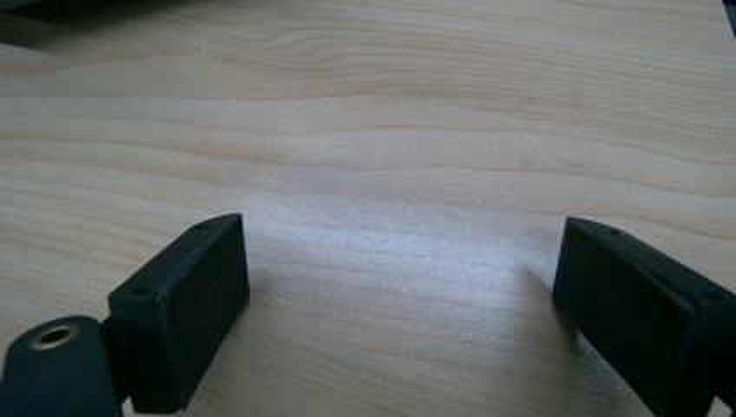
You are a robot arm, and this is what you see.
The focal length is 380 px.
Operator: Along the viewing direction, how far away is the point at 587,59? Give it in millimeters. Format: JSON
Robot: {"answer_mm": 143}
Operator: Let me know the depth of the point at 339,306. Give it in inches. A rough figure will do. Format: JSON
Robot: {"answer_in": 4}
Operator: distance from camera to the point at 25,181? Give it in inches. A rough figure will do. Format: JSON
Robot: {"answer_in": 5}
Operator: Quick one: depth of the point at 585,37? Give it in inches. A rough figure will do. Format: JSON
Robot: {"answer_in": 6}
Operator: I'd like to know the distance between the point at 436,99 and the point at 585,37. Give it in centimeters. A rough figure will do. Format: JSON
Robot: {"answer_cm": 7}
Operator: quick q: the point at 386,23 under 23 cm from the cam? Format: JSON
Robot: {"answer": true}
